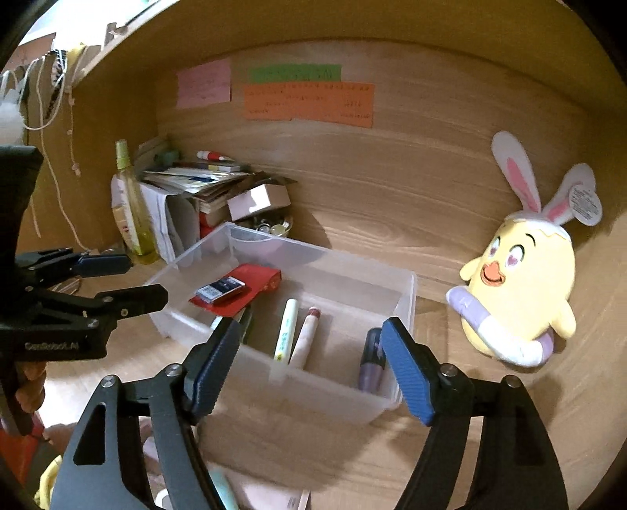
Give an estimate of the distance between pixel [421, 141] and pixel [272, 269]. Give it in centimeters.
Answer: Approx. 26.4 cm.
Please tell me the depth of pixel [371, 248] as seen from the camera. Give it in centimeters.
Answer: Approx. 38.2 cm.
Find the depth of pixel [378, 128]. Give it in centimeters.
Answer: Approx. 28.3 cm.
Report the depth value at pixel [272, 269]. Give it in centimeters.
Answer: Approx. 31.8 cm.
How far into the scene is pixel [421, 141], counting from the camera, in centimeters?
Answer: Approx. 26.7 cm.
Give the depth of pixel [125, 145] relative to the camera. Give it in centimeters.
Answer: Approx. 25.7 cm.
